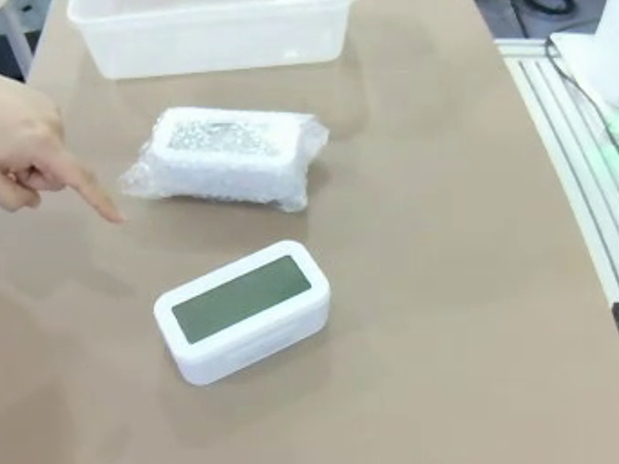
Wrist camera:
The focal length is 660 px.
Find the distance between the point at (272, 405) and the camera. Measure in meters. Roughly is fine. Approximately 0.51 meters.
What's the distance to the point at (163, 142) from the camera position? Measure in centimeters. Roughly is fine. Approximately 62 centimeters.
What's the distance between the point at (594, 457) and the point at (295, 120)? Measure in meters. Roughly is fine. Approximately 0.41 meters.
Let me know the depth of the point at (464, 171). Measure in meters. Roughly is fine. Approximately 0.67 meters.
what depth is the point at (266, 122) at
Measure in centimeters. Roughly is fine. Approximately 63 centimeters.
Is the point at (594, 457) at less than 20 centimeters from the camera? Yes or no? No.
